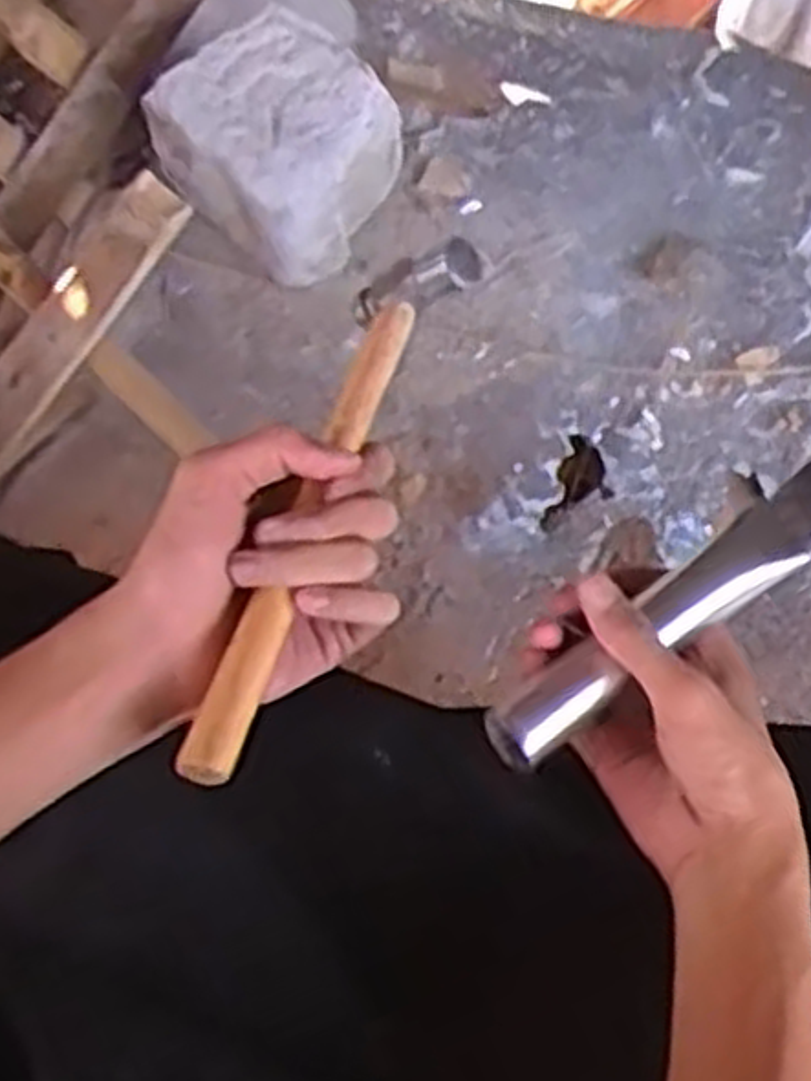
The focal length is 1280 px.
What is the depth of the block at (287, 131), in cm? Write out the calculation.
Endpoints: (159, 78), (350, 258)
True size ≈ 16.2 cm
Size in the image = √((350 − 159)² + (258 − 78)²) = 262 px
Depth = focal length × true size / size in the image = 1280 × 16.2 / 262 = 79.1 cm
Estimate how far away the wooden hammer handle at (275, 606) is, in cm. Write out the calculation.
Endpoints: (409, 302), (195, 783)
True size ≈ 22.4 cm
Size in the image = √((409 − 195)² + (783 − 302)²) = 526 px
Depth = focal length × true size / size in the image = 1280 × 22.4 / 526 = 54.5 cm
